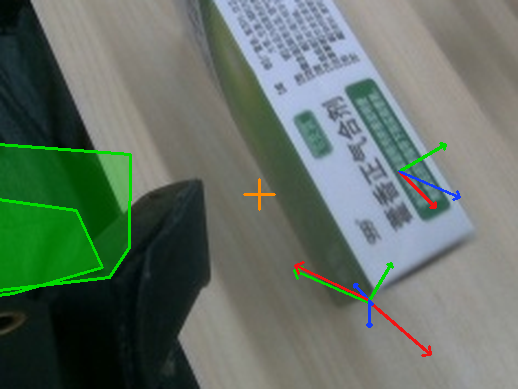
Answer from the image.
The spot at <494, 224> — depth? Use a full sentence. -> The distance from the camera to the spot at <494, 224> is 0.192 metres.
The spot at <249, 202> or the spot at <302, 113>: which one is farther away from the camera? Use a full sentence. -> Between the spot at <249, 202> and the spot at <302, 113>, the one lying at greater depth is the spot at <249, 202>.
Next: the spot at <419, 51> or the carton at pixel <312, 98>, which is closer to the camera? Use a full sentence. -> Of the spot at <419, 51> and the carton at pixel <312, 98>, the lower depth value goes to the carton at pixel <312, 98>.
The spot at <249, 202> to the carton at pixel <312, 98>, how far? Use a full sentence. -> The spot at <249, 202> and the carton at pixel <312, 98> are 0.095 metres apart.
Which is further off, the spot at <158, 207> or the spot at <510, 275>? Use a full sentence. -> In this photo, of the spot at <158, 207> and the spot at <510, 275>, the more distant one is the spot at <510, 275>.
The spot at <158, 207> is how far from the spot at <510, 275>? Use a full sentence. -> The real-world distance between the spot at <510, 275> and the spot at <158, 207> is approximately 0.159 metres.
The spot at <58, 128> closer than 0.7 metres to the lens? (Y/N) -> Y
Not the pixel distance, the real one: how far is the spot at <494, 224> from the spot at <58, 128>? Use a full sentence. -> Taking depth into account, the spot at <494, 224> and the spot at <58, 128> are 0.263 metres apart.
